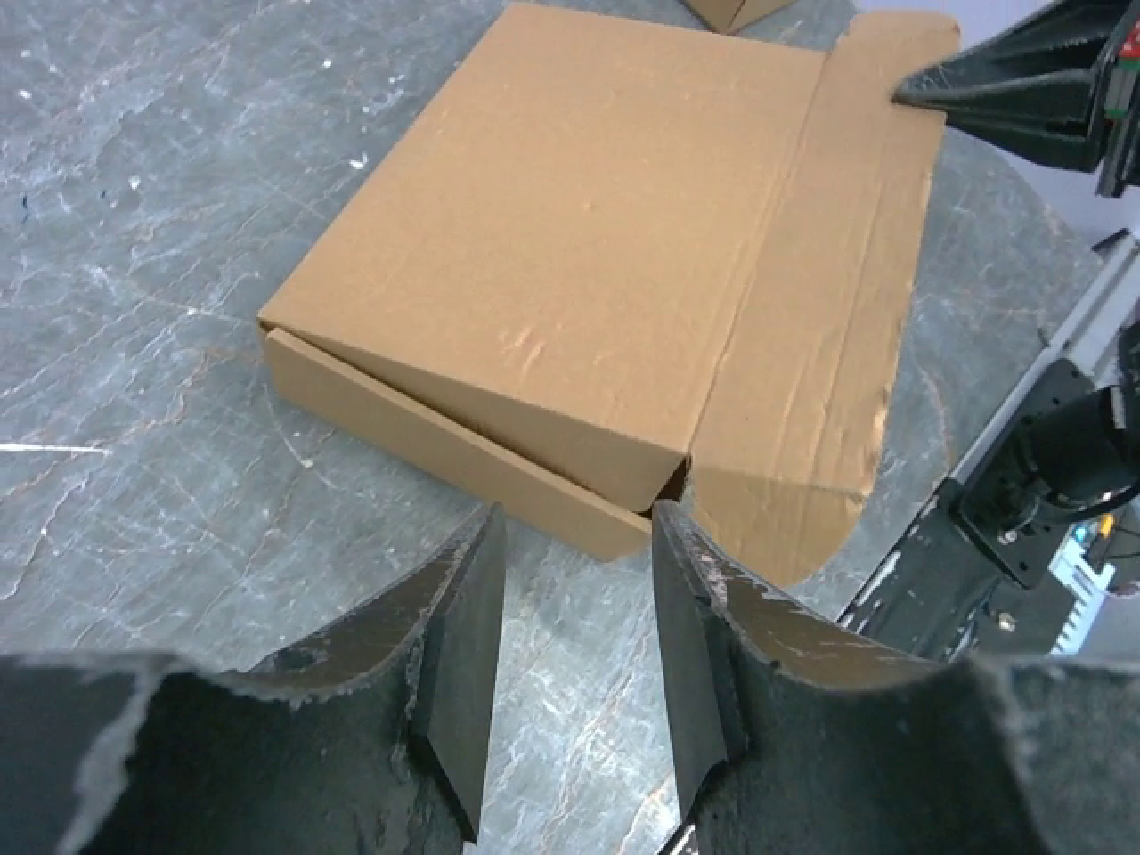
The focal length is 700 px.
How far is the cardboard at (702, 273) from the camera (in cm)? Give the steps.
Real span: about 23.4 cm
Edges: (348, 206), (905, 312)
Apparent span = sqrt((905 - 348)^2 + (312 - 206)^2) = 567 px
Distance from the camera = focal length * real span / apparent span = 700 * 23.4 / 567 = 28.9 cm
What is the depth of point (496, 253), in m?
0.291
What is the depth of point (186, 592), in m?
0.285
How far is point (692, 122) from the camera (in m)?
0.330
